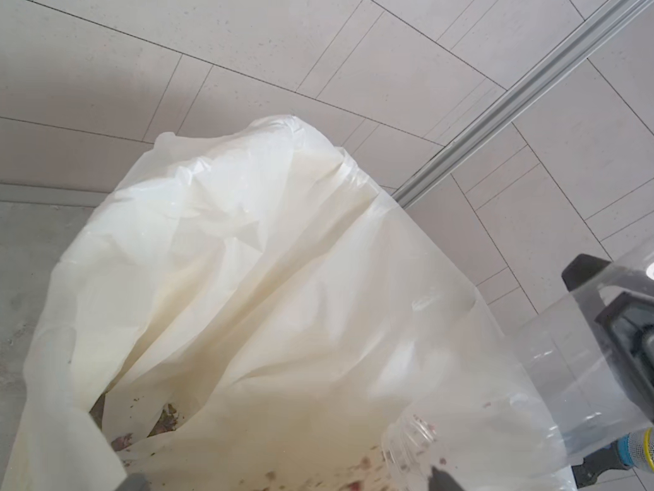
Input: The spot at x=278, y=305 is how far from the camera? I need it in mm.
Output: 324 millimetres
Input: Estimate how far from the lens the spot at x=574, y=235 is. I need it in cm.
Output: 71.6 centimetres
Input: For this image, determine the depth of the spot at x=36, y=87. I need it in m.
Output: 0.395 metres
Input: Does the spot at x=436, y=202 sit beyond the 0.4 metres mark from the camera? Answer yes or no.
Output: yes
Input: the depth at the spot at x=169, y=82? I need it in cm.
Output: 45.1 centimetres
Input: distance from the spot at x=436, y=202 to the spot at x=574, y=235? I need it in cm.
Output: 24.5 centimetres
